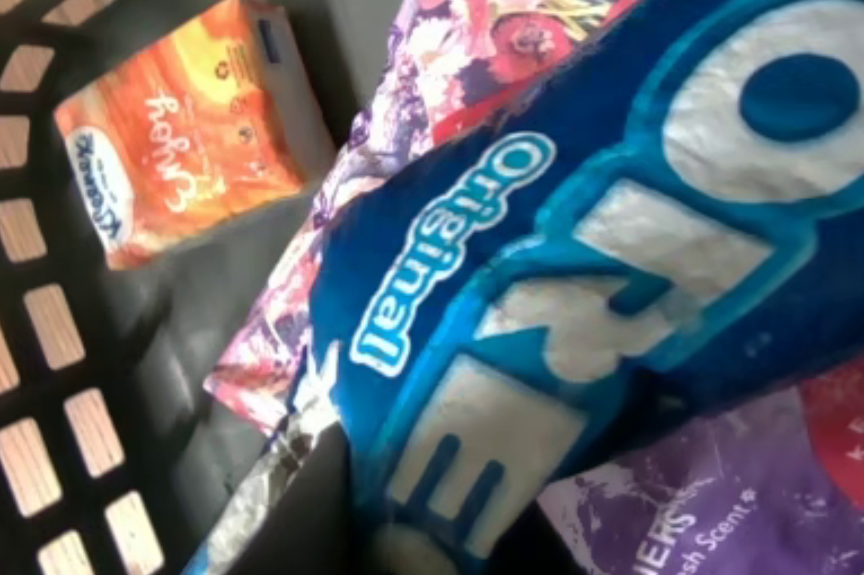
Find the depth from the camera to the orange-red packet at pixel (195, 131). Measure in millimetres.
About 187 millimetres.
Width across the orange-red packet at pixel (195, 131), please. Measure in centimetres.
About 5.0 centimetres.
